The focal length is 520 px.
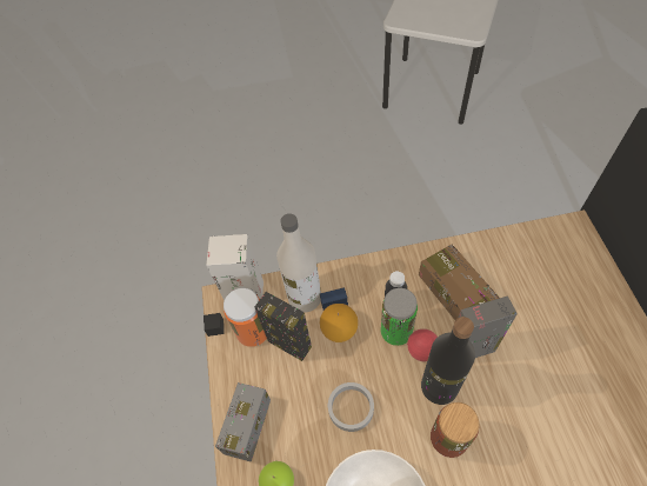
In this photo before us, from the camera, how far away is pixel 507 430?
99.6 cm

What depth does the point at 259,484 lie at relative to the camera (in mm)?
934

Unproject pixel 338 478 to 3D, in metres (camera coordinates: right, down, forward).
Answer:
(0.027, 0.427, 0.939)

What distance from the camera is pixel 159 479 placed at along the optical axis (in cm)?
172.1

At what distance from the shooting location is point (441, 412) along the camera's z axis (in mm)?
900

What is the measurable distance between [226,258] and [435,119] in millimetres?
1803

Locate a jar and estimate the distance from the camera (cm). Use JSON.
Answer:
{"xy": [398, 315], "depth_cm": 98.6}

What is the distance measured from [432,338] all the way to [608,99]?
2.109 m

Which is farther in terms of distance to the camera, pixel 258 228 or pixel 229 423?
pixel 258 228

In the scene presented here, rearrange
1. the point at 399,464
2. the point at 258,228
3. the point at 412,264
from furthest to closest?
1. the point at 258,228
2. the point at 412,264
3. the point at 399,464

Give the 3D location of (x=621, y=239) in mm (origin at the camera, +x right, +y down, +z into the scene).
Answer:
(661, -8, 1138)

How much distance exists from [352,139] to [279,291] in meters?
1.458

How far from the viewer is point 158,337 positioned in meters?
2.002

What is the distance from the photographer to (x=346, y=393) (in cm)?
105.6

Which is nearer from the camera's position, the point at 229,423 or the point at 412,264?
the point at 229,423

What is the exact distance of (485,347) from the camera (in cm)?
103.7

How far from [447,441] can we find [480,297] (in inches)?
12.70

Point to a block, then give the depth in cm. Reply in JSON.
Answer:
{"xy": [333, 298], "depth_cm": 113.0}

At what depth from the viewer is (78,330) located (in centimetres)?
204.0
